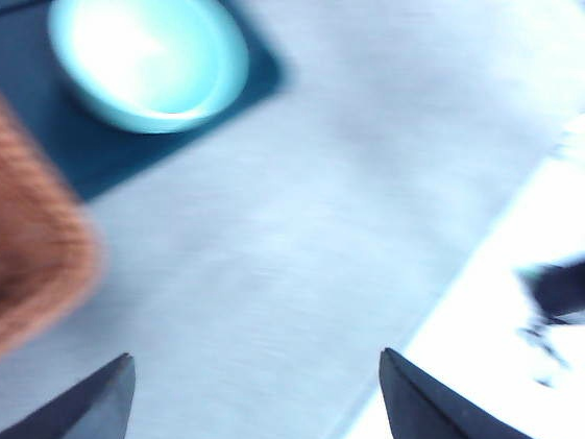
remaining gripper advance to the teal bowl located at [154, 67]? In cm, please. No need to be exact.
About 31 centimetres.

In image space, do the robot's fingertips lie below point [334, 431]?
No.

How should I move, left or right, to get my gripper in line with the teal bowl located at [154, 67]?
Left.

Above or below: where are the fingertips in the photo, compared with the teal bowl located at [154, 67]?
Below.

